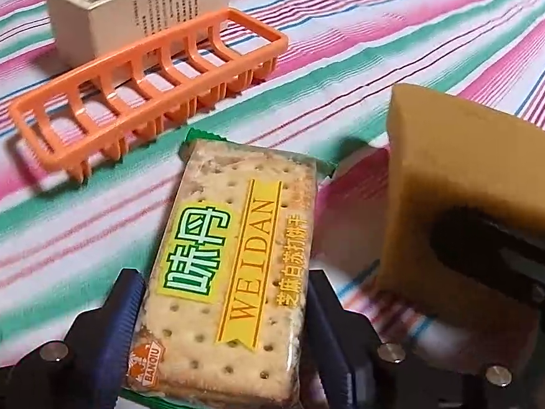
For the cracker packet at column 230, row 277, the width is 4.6 centimetres.
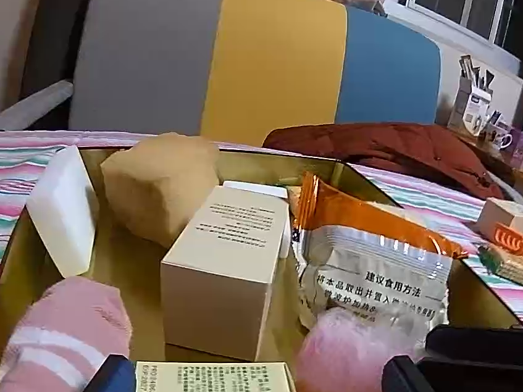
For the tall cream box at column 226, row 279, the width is 5.0 centimetres.
